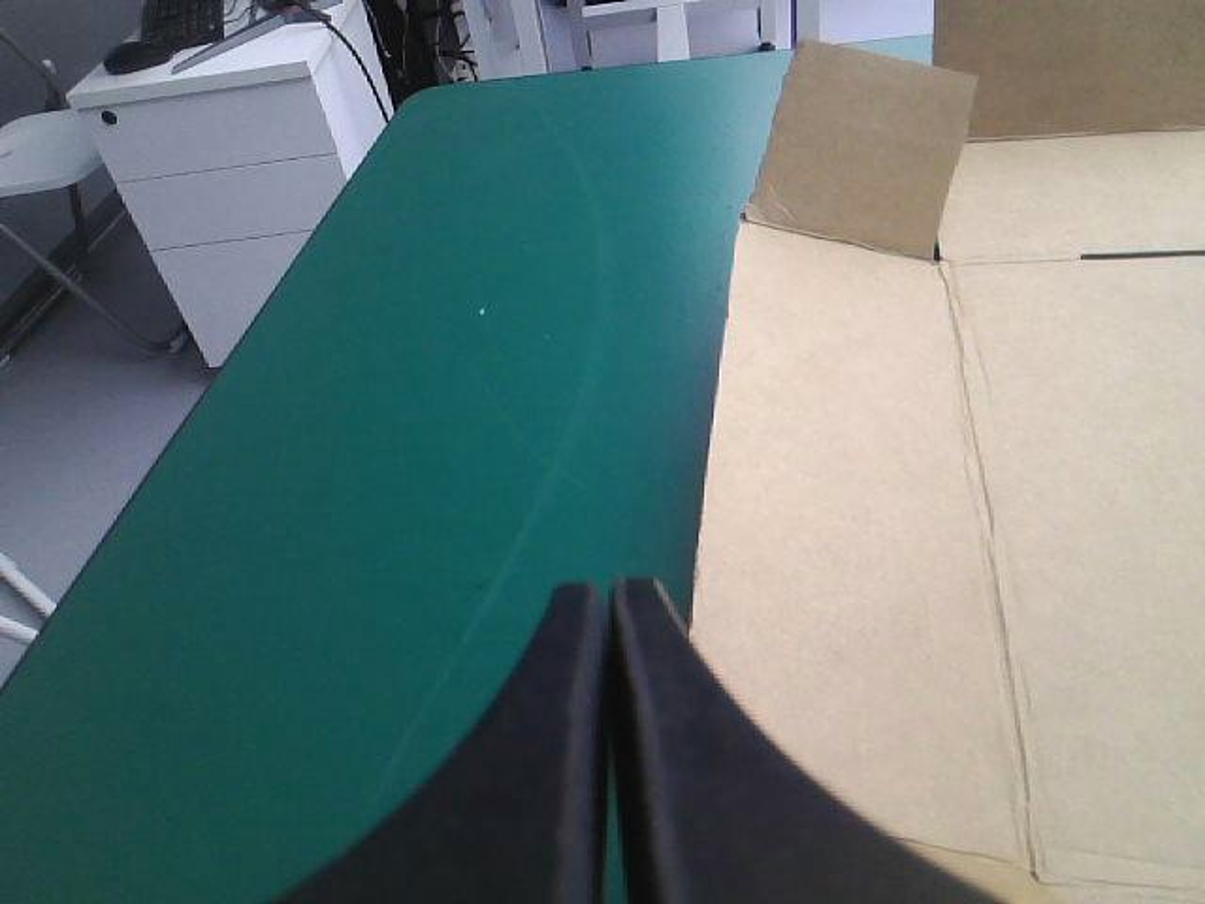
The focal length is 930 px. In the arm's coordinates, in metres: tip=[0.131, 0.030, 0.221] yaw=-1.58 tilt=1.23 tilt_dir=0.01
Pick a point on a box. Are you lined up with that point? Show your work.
Box: at (848, 565)
Going straight down, the gripper lands: below the picture
Gap right in the picture ≈ 0.078 m
Gap up in the picture ≈ 0.142 m
Picture right, in the arm's axes = (cos(yaw), sin(yaw)) = (cos(-1.58), sin(-1.58)) = (-0.009, -1.000)
Picture up, in the arm's axes = (-sin(yaw), cos(yaw)) = (1.000, -0.009)
Move = gap right * picture right + gap up * picture up = 0.078 * (-0.009, -1.000) + 0.142 * (1.000, -0.009) = (0.141, -0.079) m
New position = tip + move = (0.131, 0.030) + (0.141, -0.079) = (0.272, -0.049) m
Length of the move = sqrt(0.141^2 + (-0.079)^2) = 0.162 m
Lined up (within 0.02 m)? 0.162 >= 0.02, so no
